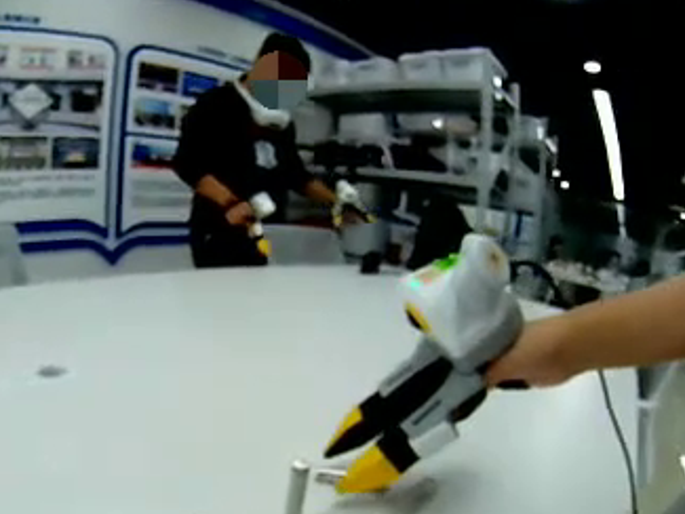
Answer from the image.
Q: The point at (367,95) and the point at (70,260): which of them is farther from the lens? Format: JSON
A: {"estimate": "point at (367,95)"}
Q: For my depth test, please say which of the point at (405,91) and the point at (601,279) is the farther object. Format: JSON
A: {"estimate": "point at (601,279)"}
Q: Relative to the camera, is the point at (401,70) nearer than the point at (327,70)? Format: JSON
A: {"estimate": true}
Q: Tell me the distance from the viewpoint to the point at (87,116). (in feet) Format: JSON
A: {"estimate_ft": 6.4}
